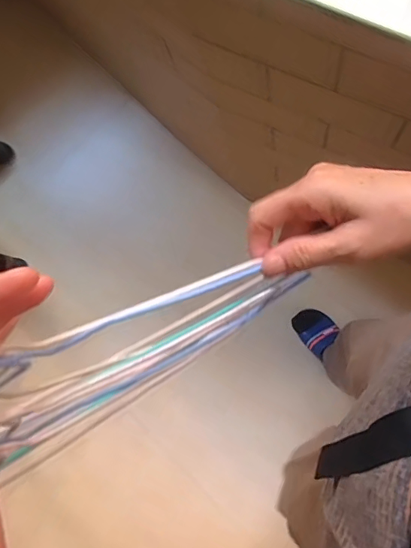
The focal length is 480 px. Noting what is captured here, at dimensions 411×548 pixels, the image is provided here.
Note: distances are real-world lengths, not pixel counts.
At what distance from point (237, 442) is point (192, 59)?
0.979 meters

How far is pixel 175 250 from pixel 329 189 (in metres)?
1.016

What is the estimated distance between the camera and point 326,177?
0.951 feet

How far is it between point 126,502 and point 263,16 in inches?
47.33

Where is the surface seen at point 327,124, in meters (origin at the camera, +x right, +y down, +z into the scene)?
(0.187, -0.231, 0.688)

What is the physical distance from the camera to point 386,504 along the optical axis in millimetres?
354

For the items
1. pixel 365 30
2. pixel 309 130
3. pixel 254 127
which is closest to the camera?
pixel 365 30

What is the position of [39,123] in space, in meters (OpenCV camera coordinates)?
(-0.456, -0.447, 1.464)

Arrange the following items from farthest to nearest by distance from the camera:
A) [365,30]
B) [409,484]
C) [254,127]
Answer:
[254,127]
[365,30]
[409,484]

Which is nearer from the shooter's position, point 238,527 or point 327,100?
point 327,100

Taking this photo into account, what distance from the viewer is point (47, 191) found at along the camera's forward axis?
4.712 ft

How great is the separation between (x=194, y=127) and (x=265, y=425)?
0.787m

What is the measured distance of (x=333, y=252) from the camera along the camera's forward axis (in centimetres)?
29.0

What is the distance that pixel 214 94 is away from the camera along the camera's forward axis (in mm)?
772

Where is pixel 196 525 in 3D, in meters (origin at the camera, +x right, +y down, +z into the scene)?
(0.000, 0.596, 1.285)

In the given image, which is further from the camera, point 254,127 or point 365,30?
point 254,127

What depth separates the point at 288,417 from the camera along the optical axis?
1315mm

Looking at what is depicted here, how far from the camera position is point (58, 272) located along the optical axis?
1392 mm

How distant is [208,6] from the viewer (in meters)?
0.542

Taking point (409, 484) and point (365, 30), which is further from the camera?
point (365, 30)

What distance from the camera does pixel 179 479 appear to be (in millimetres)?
1317

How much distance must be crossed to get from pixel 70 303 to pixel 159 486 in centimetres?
51.5

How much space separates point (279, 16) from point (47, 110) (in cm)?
112.4
